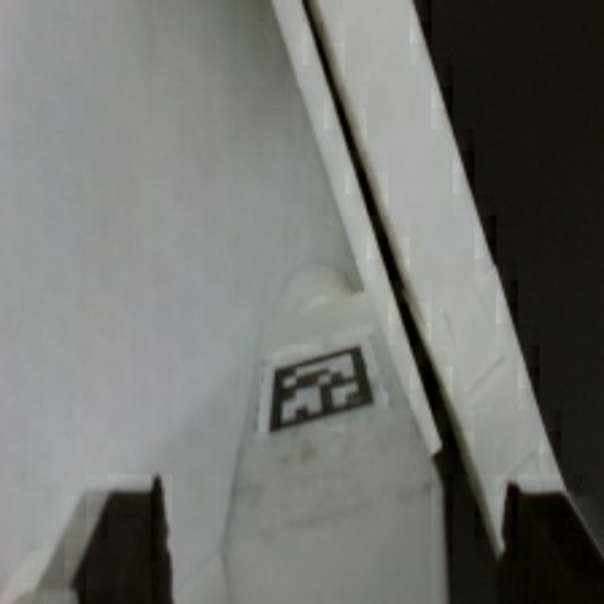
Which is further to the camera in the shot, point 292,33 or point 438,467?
point 438,467

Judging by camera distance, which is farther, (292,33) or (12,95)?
(12,95)

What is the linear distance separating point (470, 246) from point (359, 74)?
4.0 cm

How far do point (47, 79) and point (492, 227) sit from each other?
0.480ft

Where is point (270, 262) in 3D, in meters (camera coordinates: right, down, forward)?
(-0.012, -0.007, 0.143)

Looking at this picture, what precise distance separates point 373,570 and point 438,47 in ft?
0.34

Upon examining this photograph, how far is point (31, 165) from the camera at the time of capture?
0.14 meters

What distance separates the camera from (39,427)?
0.492 ft

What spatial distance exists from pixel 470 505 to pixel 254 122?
0.11 metres

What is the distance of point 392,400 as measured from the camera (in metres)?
0.08

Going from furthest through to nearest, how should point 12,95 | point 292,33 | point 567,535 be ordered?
point 12,95 > point 292,33 > point 567,535

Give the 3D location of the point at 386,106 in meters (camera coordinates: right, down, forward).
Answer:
(0.021, -0.028, 0.111)

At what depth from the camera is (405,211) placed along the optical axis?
11.5 centimetres

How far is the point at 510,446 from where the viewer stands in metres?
0.12

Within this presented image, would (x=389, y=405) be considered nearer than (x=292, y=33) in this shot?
Yes

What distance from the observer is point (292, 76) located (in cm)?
13.4

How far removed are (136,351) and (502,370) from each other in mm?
117

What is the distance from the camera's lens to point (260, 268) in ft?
0.47

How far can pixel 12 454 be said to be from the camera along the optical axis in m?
0.15

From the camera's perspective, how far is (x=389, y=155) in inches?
4.44

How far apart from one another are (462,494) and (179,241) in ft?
0.37

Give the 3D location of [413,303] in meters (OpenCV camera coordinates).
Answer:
(0.030, 0.001, 0.120)

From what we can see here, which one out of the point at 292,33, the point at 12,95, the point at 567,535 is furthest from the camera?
the point at 12,95
